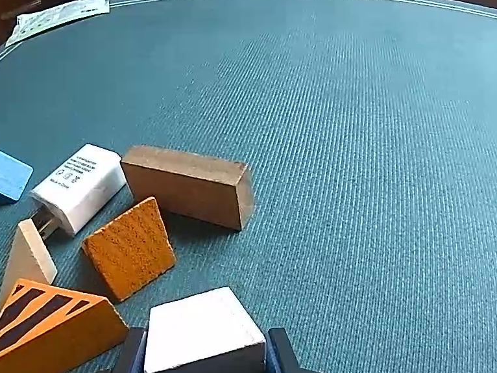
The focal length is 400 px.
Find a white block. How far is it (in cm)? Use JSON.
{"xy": [206, 347], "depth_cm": 9.4}
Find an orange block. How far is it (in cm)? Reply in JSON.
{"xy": [131, 249], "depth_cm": 14.8}
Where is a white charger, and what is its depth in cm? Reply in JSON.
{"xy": [79, 197], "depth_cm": 18.1}
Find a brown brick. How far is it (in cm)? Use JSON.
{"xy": [189, 194], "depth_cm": 17.3}
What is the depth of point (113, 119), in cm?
25.7
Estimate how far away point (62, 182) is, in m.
0.185
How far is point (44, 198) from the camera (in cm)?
17.9
